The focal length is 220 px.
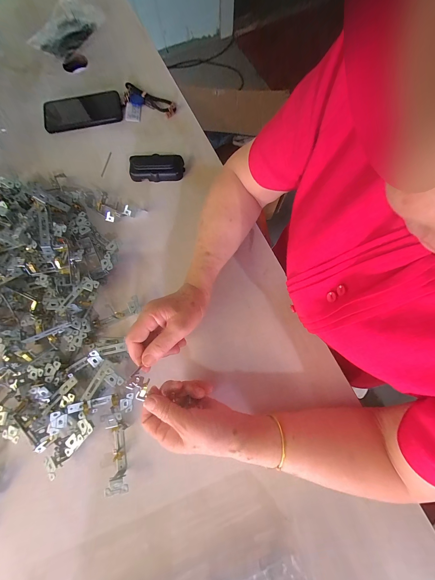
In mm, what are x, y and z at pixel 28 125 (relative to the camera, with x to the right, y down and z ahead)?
(-391, -341, 459)

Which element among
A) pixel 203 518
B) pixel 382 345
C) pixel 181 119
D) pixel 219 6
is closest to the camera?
pixel 382 345

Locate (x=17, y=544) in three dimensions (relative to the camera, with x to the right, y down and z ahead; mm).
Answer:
(-290, 369, 322)

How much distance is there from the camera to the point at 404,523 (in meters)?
0.319

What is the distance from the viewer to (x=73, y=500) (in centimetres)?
33.2

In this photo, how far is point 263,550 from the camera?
31.4 centimetres

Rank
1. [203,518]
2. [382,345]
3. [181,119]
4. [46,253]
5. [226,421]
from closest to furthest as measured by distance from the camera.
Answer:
[382,345] < [226,421] < [203,518] < [46,253] < [181,119]

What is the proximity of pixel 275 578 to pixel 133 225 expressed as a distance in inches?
22.81

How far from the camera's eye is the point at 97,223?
1.395 ft

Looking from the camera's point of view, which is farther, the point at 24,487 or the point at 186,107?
the point at 186,107

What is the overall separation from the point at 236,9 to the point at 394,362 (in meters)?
2.761

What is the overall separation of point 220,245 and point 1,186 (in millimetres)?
404

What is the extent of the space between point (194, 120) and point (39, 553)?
80.4 centimetres

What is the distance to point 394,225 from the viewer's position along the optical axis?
0.634 ft

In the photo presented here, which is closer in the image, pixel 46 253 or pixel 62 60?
pixel 46 253

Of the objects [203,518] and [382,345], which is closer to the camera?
[382,345]

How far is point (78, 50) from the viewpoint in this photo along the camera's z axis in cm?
54.5

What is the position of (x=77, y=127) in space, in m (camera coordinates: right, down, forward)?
(-0.304, -0.354, 0.482)

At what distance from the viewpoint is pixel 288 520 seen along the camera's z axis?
32.4 centimetres

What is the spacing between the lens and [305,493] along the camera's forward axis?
33.2 centimetres

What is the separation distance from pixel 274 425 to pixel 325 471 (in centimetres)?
7.3

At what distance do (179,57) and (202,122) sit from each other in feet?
4.470

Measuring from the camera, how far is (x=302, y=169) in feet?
0.881
